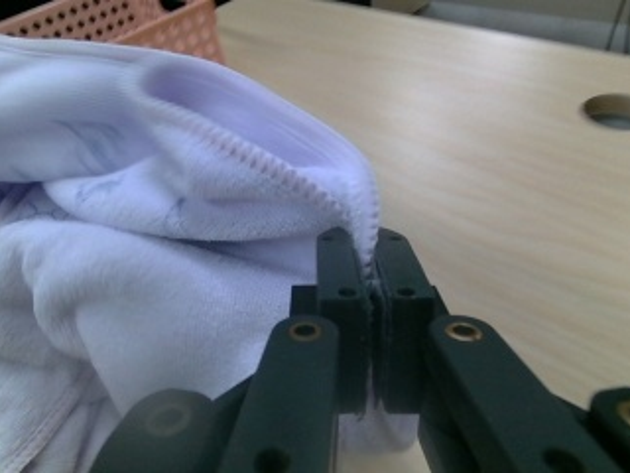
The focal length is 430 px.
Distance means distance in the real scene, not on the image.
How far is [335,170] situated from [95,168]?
9.9 cm

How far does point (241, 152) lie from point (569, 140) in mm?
274

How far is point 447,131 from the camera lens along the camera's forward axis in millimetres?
336

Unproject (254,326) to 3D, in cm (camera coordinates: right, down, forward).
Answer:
(-2.0, 2.9, 14.1)

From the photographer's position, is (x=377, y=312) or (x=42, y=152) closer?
(x=377, y=312)

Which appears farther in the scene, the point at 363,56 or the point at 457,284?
the point at 363,56

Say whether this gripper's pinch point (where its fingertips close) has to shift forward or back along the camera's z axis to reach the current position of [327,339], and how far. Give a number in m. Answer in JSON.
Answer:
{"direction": "back", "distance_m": 0.045}

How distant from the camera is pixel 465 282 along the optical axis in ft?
0.79

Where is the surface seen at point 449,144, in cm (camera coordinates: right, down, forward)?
(10.3, -6.9, 32.3)

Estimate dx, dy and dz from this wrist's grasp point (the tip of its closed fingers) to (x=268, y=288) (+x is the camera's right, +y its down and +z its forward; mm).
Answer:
(-26, 12, 35)

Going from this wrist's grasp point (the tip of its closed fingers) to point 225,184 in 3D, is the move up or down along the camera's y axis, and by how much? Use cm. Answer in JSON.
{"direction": "up", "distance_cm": 2.2}

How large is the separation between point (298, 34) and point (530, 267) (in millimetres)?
406

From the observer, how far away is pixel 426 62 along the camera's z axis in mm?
416

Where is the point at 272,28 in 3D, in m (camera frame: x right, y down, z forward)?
(-0.053, -0.264, 0.543)

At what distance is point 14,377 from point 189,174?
0.12m

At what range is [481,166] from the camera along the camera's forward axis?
0.988 feet

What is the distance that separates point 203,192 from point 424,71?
1.086ft

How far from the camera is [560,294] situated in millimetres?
224

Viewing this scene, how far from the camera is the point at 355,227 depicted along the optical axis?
11.9cm

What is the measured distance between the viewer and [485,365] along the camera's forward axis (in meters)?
0.06

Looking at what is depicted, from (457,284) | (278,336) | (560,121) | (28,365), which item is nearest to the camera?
(278,336)

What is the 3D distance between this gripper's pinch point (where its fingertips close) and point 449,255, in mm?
159

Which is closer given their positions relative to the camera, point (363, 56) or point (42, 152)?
point (42, 152)

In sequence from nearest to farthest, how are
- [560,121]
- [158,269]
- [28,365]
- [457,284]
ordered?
[158,269]
[28,365]
[457,284]
[560,121]

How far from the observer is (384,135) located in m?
0.35

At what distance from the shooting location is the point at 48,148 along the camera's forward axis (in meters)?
0.17

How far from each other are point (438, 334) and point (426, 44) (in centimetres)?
43.9
